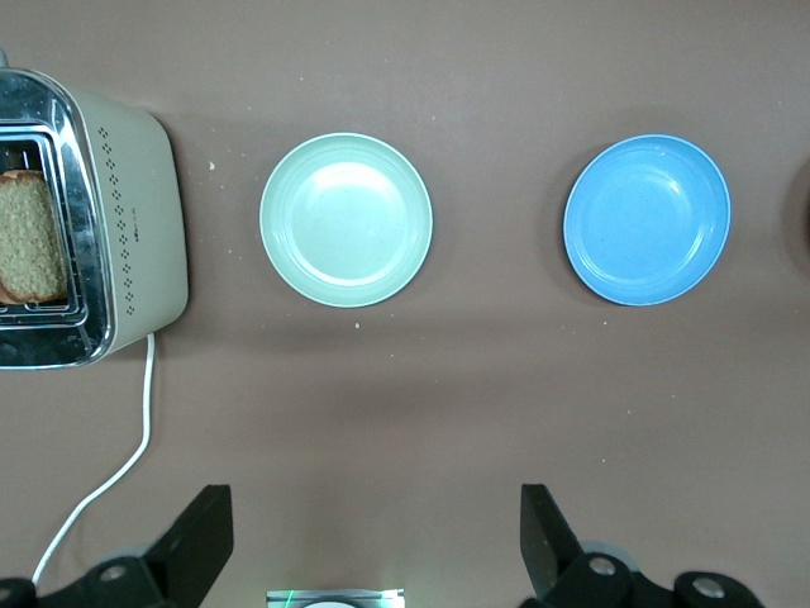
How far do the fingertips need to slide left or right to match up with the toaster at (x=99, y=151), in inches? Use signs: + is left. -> 10.0
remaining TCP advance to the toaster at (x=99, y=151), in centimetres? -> 26.6
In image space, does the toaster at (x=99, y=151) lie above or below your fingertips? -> above
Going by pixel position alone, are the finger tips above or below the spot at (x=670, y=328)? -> below
